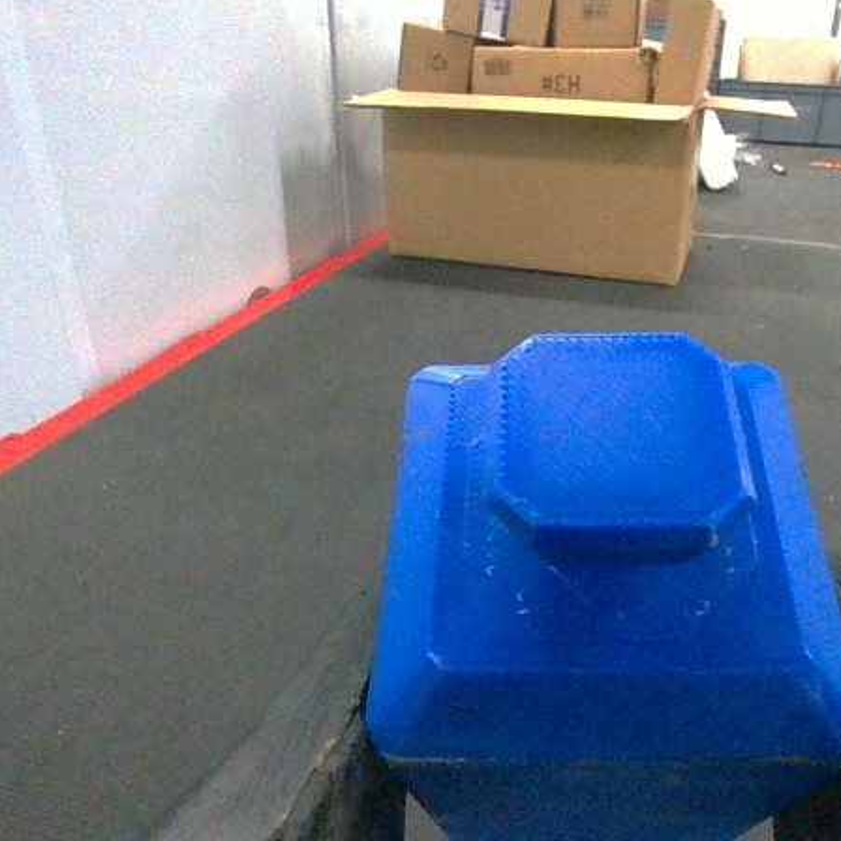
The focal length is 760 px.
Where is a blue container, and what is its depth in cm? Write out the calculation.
Pixel: (614, 654)
Opposite edges: (385, 587), (832, 587)
Apparent size = 832 - 385 = 447 px
True size ≈ 4.0 cm
Distance = focal length × true size / apparent size = 760 × 4.0 / 447 = 6.8 cm
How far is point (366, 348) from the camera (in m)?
0.87
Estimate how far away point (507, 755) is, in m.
0.07
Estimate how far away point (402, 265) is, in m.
1.18
